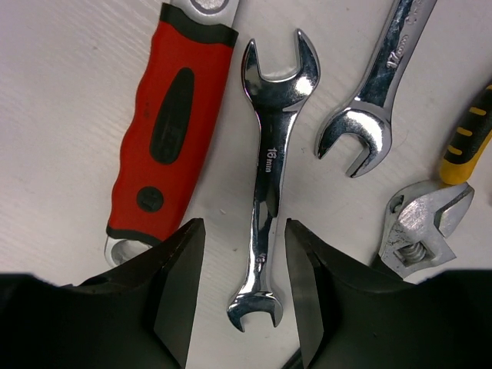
**Question:** If a zoomed-in crop is centered on the yellow plier handle and I want it on the small silver open-end wrench at column 270, row 177 instead, which way do I slide the crop, left or right?
**Answer:** left

**Question:** Scanning the image column by column from left to right, which do you reach first, the larger silver wrench at column 372, row 100 or the small silver open-end wrench at column 270, row 177?
**Answer:** the small silver open-end wrench

**Question:** Suppose a pointer is wrongly resting on the yellow plier handle instead of the red-handled adjustable wrench at column 168, row 122. To fix it, should it slide right or left in the picture?
**Answer:** left

**Question:** Which of the two gets the larger horizontal pixel coordinate, the red-handled adjustable wrench at column 168, row 122 or the larger silver wrench at column 372, row 100?
**Answer:** the larger silver wrench

